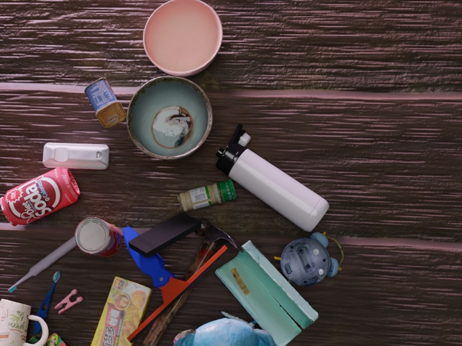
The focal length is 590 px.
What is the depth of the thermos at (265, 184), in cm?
111.0
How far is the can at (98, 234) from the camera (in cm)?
110.2
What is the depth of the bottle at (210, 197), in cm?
113.0
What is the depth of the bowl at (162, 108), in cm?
112.2
